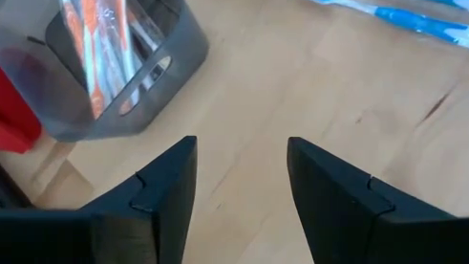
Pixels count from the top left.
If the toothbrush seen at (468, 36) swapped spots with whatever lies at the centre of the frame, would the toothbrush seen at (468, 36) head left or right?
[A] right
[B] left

B

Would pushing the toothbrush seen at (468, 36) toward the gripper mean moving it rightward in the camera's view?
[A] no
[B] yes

A

